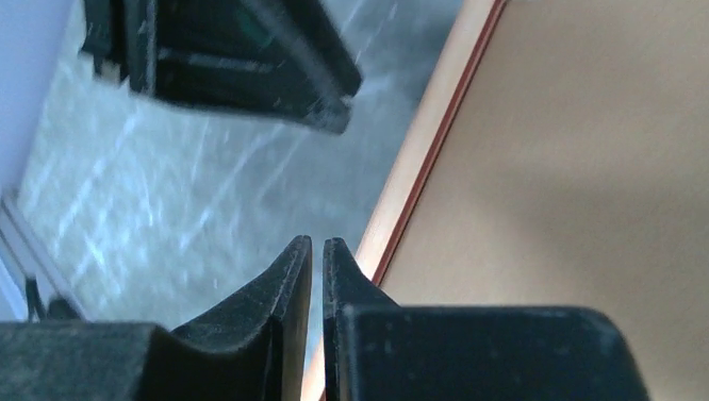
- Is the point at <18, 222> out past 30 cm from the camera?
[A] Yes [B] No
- A
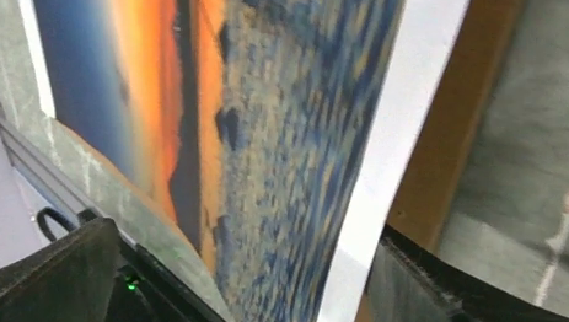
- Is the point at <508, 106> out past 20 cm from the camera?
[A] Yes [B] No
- B
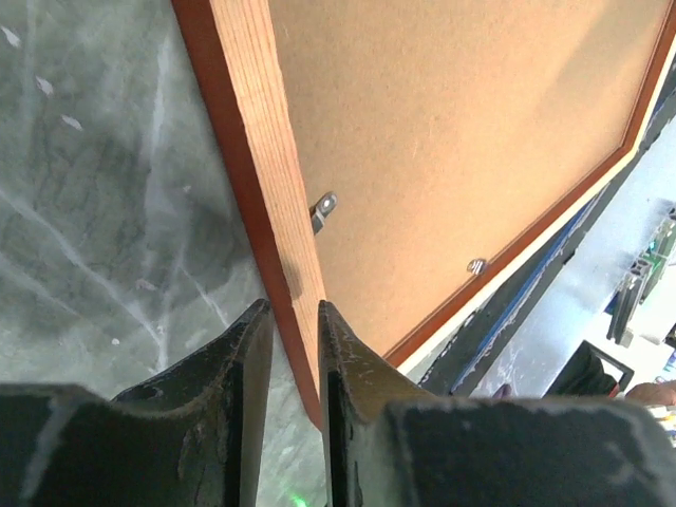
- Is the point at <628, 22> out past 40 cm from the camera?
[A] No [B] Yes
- A
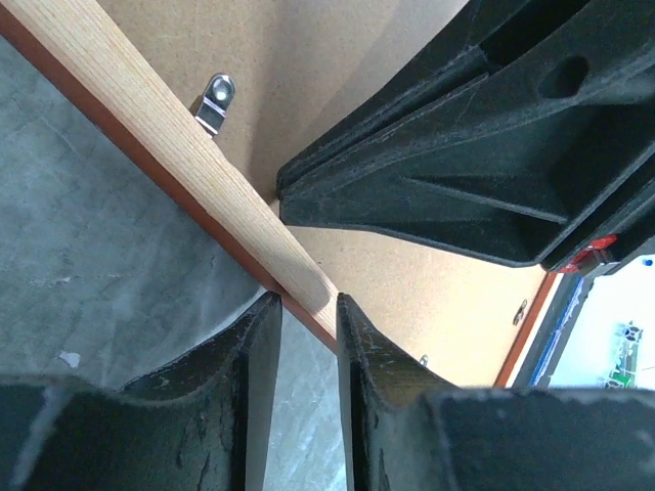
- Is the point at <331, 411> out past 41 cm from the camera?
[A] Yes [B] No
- B
